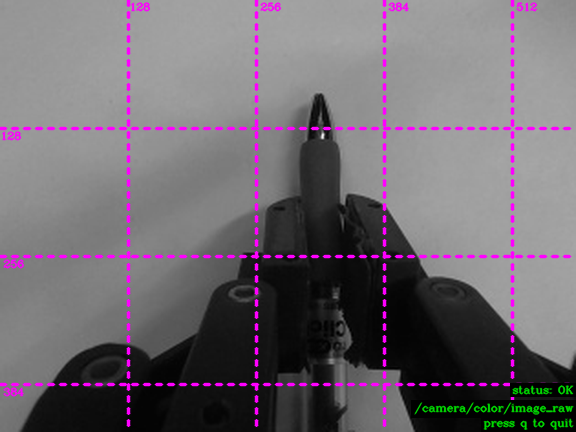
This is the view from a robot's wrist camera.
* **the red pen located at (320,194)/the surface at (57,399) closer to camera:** The surface at (57,399).
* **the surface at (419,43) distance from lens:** 0.131 m.
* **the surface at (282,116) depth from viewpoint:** 0.124 m.
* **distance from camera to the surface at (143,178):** 0.119 m.
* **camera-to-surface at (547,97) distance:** 0.126 m.
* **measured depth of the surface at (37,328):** 0.108 m.
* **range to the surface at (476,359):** 0.057 m.
